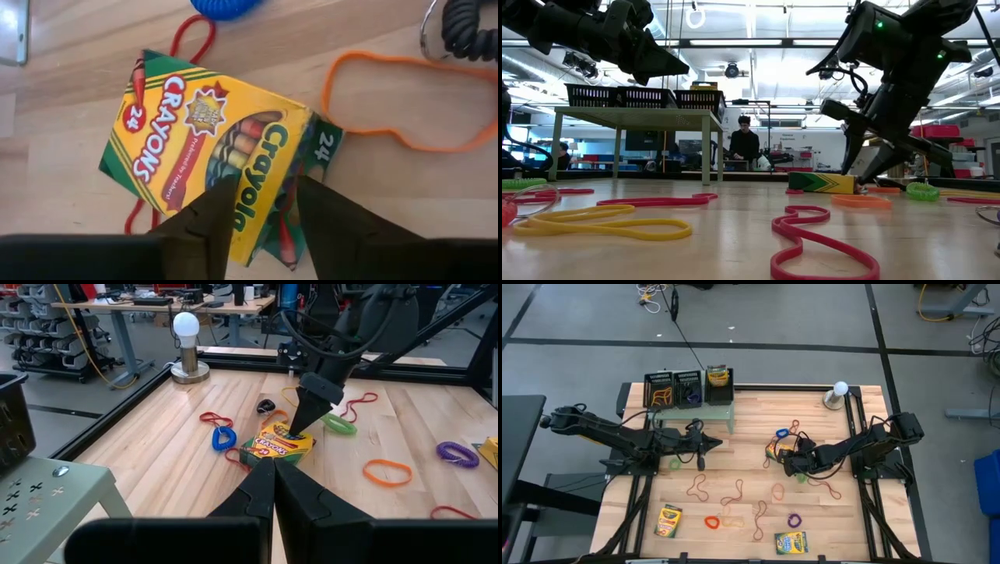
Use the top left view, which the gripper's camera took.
What is the up/down distance the TCP must travel in the tool frame to align with the yellow-and-green crayon box at [195, 132] in centimeters? No need to be exact. Reply in plain English.
=> That's 2 centimetres up, gripper frame.
teleop check: sideways distance from claw to the yellow-and-green crayon box at [195, 132] in centimeters? No need to be exact. Reply in plain English.
=> About 3 centimetres left.
Tell me the distance from the camera to the yellow-and-green crayon box at [195, 132]. (in centimeters) No need to be exact. Reply in plain English.
=> It's roughly 11 centimetres from the lens.
